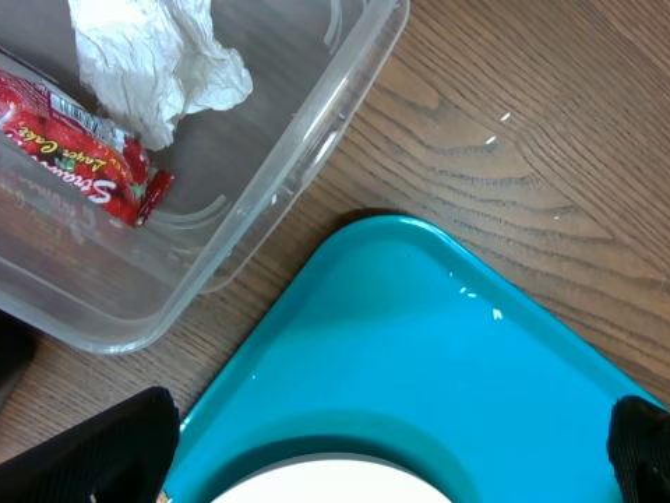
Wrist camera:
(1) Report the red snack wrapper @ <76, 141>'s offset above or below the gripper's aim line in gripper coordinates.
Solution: up: 31 millimetres
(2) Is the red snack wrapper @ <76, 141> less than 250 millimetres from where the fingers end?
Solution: yep
